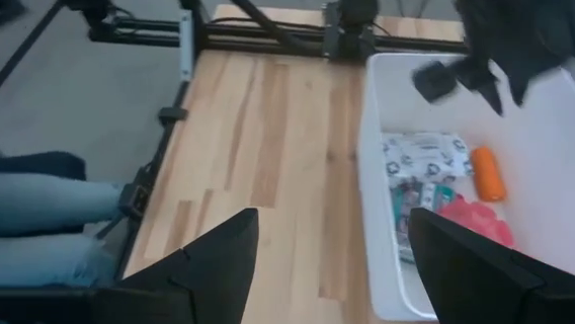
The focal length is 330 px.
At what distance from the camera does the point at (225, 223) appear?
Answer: 0.091 m
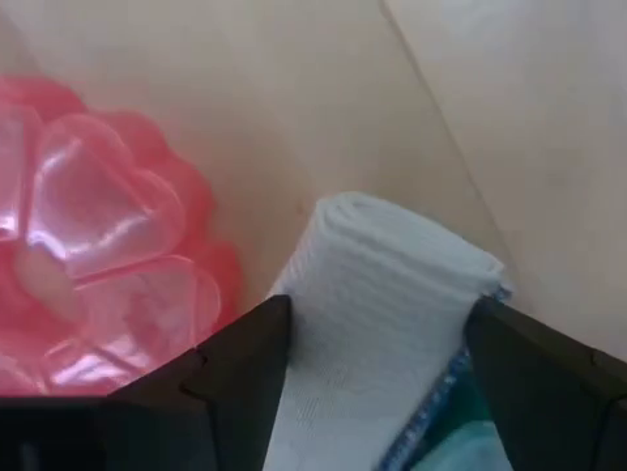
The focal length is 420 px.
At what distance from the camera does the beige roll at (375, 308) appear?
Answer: 0.102 m
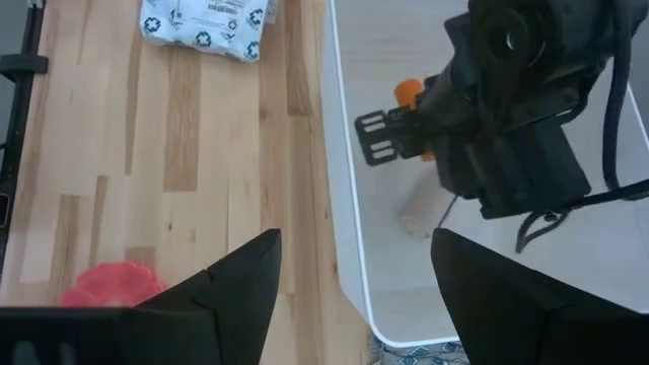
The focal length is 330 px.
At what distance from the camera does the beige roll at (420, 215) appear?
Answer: 0.458 m
